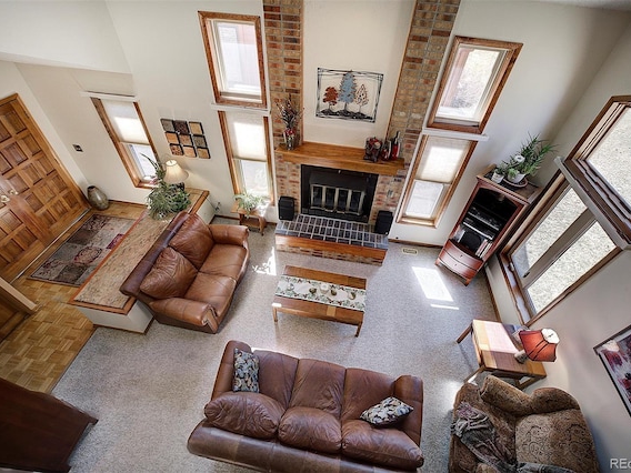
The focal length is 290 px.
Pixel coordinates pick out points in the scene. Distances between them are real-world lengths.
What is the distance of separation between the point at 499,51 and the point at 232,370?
4.35 metres

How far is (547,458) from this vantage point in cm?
233

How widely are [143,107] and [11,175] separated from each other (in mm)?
2086

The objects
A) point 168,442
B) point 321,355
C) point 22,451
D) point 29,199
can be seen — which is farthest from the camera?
point 29,199

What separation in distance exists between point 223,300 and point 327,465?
2.16 metres

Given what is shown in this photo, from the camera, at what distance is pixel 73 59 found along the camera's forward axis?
3.18 metres

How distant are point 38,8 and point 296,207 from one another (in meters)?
3.42

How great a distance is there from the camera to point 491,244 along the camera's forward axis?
158 inches

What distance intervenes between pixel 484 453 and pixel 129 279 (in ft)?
13.0

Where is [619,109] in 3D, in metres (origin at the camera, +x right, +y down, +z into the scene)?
(2.95, -1.23, 2.74)

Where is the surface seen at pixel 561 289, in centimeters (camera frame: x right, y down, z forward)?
(275, 59, 318)

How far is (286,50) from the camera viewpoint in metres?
3.36

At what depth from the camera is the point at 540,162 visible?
3.62 metres

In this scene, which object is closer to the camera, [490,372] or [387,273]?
[490,372]

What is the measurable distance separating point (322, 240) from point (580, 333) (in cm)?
318

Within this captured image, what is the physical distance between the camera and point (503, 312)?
3991 mm

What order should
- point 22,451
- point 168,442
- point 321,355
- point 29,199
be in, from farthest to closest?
point 29,199
point 321,355
point 168,442
point 22,451

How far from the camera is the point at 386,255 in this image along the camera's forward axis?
486cm

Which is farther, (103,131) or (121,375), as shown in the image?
(103,131)

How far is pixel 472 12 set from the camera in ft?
9.45

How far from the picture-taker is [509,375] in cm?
320

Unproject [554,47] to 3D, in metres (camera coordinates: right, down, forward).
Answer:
(2.49, -1.96, 2.96)
